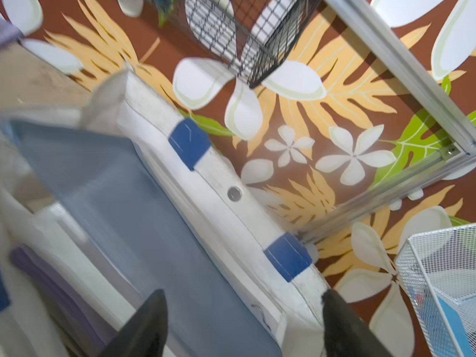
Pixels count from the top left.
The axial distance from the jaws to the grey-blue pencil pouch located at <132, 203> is 10.3 centimeters.
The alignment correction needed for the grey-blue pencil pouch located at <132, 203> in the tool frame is 9.5 centimeters to the left and 2.9 centimeters down.
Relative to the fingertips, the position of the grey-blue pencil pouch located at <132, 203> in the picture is higher.
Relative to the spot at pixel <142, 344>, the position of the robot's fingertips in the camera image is higher.
